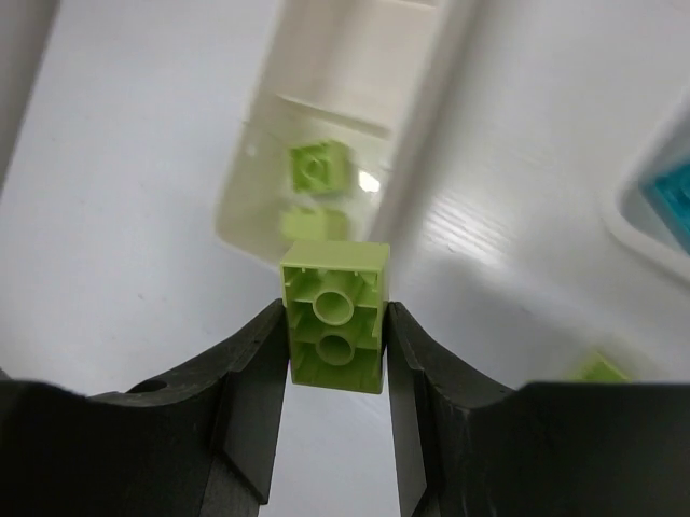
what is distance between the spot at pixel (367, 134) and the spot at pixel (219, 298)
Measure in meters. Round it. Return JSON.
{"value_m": 0.17}
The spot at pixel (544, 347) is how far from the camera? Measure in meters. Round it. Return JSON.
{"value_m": 0.24}
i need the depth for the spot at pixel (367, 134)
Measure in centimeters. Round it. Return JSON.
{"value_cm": 28}
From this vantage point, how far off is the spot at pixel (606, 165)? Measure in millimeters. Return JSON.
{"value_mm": 230}
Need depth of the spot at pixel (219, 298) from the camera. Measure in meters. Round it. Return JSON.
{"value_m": 0.33}
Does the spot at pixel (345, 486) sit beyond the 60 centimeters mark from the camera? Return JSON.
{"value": false}
